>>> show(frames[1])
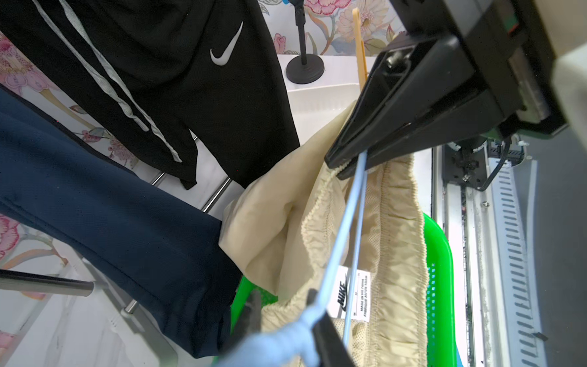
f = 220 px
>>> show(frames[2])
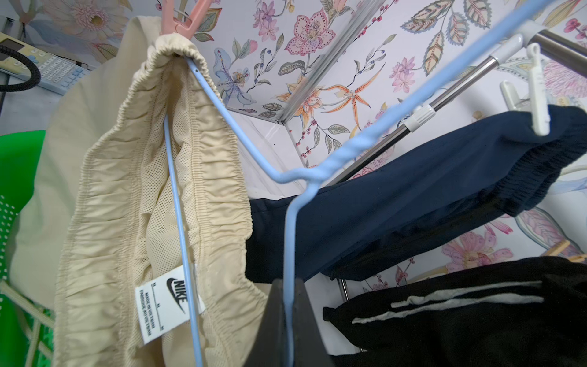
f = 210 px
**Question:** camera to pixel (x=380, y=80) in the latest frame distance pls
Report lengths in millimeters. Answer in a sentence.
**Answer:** From the lens, pixel (x=380, y=80) in the latest frame is about 645 mm away.

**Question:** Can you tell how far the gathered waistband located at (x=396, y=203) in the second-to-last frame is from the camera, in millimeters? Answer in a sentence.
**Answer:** The gathered waistband located at (x=396, y=203) in the second-to-last frame appears at a camera distance of 181 mm.

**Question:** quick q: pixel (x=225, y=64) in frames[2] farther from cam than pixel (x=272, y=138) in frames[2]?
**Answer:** No

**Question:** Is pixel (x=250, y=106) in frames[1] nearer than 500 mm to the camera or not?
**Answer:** Yes

